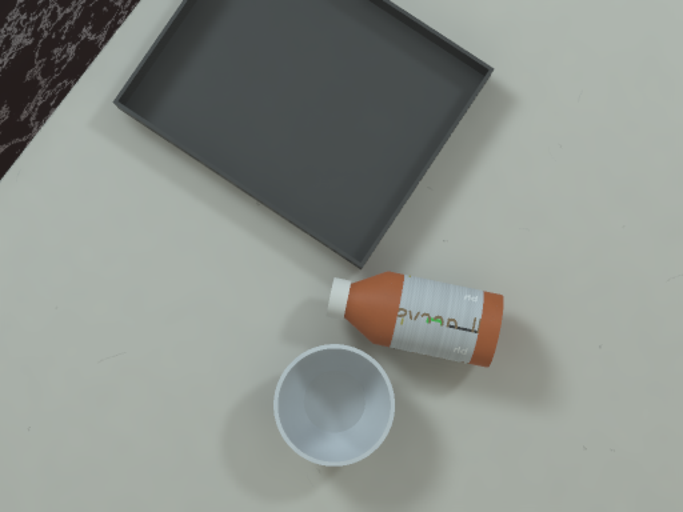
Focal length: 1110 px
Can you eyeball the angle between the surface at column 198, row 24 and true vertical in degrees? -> 90
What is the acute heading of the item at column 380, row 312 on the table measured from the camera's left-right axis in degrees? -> 12
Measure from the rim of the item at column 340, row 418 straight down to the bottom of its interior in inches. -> 1.7
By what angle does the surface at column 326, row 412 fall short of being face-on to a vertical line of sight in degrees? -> 0
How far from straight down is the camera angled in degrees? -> 4
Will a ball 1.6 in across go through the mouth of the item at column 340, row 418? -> yes
